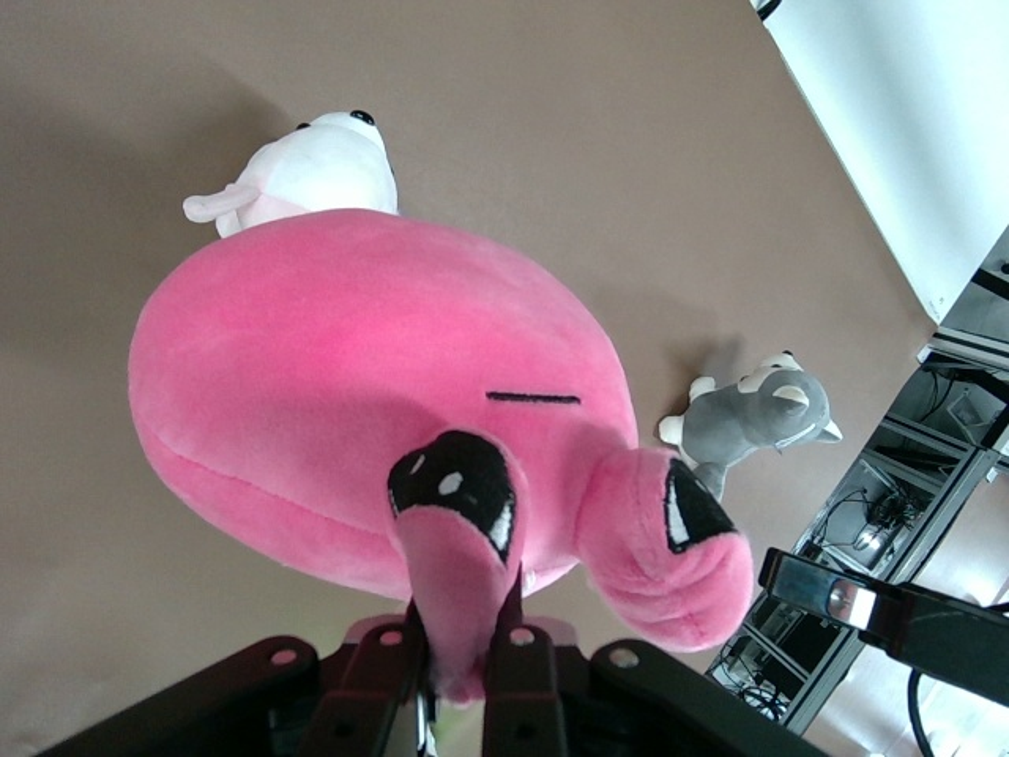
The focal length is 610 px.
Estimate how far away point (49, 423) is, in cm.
48.7
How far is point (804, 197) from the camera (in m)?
0.821
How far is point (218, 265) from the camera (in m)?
0.171
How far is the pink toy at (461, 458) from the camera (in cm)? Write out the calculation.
Physical span ≈ 17.5 cm
Opposite edges: (190, 257), (710, 644)
Span in pixels = √((710 - 190)² + (644 - 257)²) = 648 px
Distance from the camera = focal length × physical span / span in pixels = 610 × 17.5 / 648 = 16.5 cm
